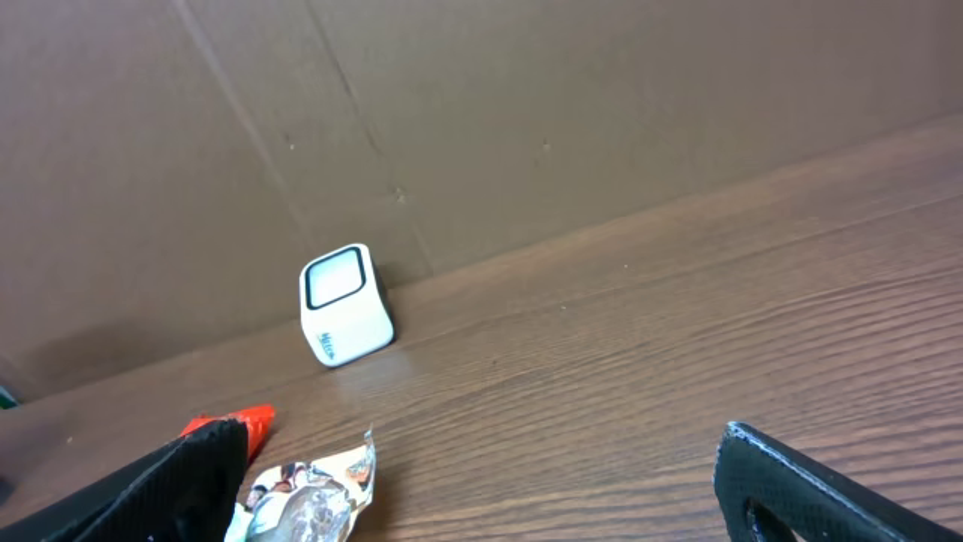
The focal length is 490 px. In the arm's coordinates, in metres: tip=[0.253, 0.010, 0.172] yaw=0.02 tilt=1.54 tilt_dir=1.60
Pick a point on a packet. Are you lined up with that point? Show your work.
Packet: pixel (309, 497)
Spot straight below the gripper: below the picture
Offset right in the picture ≈ -0.182 m
Offset up in the picture ≈ 0.155 m
Picture right, in the arm's axes = (cos(yaw), sin(yaw)) = (cos(0.02), sin(0.02)) = (1.000, 0.020)
Picture up, in the arm's axes = (-sin(yaw), cos(yaw)) = (-0.020, 1.000)
Move = offset right × picture right + offset up × picture up = -0.182 × (1.000, 0.020) + 0.155 × (-0.020, 1.000) = (-0.185, 0.151) m
New position = tip + move = (0.253, 0.010) + (-0.185, 0.151) = (0.068, 0.161) m
Length of the move = √((-0.185)² + 0.151²) = 0.239 m
Lined up (within 0.02 m)? 0.239 ≥ 0.02, so no
